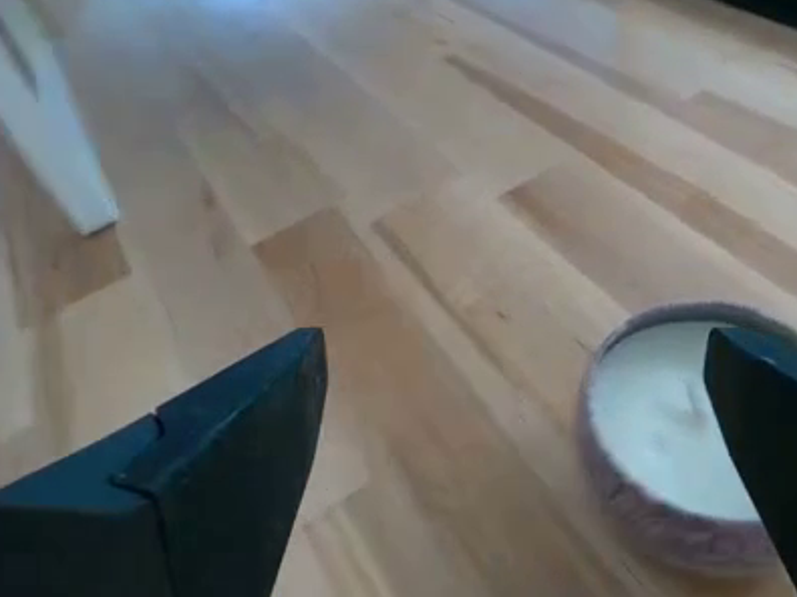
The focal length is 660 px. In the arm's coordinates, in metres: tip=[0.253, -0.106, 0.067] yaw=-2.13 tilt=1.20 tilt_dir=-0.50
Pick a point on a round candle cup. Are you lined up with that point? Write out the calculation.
Round candle cup: pixel (653, 451)
Where the gripper would land, going straight down: (564, 555)
Gap right in the image ≈ 0.022 m
Gap up in the image ≈ 0.009 m
Image right, in the arm's axes = (cos(yaw), sin(yaw)) = (cos(-2.13), sin(-2.13)) = (-0.531, -0.848)
Image up, in the arm's axes = (-sin(yaw), cos(yaw)) = (0.848, -0.531)
Move = gap right × image right + gap up × image up = 0.022 × (-0.531, -0.848) + 0.009 × (0.848, -0.531) = (-0.004, -0.023) m
New position = tip + move = (0.253, -0.106) + (-0.004, -0.023) = (0.249, -0.129) m
Length of the move = √((-0.004)² + (-0.023)²) = 0.023 m
Lined up (within 0.02 m)? 0.023 ≥ 0.02, so no
